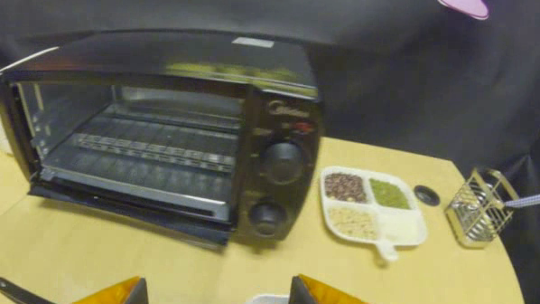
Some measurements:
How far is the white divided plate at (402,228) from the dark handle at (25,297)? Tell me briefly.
My estimate is 0.430 meters.
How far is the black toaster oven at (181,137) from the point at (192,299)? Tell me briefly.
My estimate is 0.261 meters.
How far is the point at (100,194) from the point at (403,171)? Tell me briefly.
My estimate is 0.482 meters.
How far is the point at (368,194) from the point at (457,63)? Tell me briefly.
My estimate is 0.461 meters.
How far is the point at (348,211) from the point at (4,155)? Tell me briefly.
My estimate is 0.574 meters.
